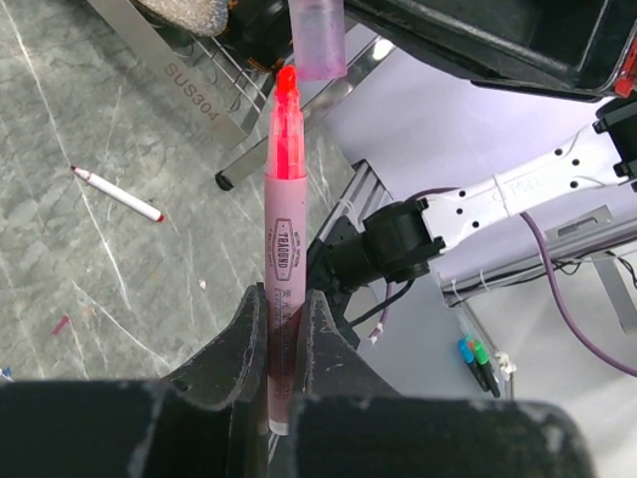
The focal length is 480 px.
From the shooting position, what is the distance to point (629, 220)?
2.466ft

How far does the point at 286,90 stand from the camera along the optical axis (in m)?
0.11

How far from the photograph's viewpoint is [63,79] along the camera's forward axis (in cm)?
40.8

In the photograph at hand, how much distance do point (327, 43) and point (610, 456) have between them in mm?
1356

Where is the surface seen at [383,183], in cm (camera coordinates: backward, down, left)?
(-86.7, -10.1, -11.8)

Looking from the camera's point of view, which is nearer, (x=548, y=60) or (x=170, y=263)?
(x=548, y=60)

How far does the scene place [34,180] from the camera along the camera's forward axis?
0.35 meters

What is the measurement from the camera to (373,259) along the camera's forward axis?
1.852 feet

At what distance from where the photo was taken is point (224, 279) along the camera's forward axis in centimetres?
46.5

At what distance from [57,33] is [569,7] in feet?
1.45

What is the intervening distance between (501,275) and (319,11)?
2.692 ft

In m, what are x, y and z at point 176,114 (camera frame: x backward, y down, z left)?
(-0.505, -0.132, 0.151)

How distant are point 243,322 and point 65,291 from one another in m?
0.28

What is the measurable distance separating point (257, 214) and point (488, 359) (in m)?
0.55

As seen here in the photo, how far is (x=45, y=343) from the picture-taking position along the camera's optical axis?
312mm

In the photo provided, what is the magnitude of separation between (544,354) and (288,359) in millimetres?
1092

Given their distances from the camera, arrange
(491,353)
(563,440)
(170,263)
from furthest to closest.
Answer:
(491,353) → (170,263) → (563,440)

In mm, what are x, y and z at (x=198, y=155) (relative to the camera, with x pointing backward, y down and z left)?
(-508, -90, 128)

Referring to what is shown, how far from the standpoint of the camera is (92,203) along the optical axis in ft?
1.25

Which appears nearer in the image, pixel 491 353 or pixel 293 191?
pixel 293 191

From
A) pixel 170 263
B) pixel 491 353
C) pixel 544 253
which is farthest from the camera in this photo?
pixel 491 353

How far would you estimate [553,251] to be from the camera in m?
0.81

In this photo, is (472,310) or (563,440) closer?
(563,440)
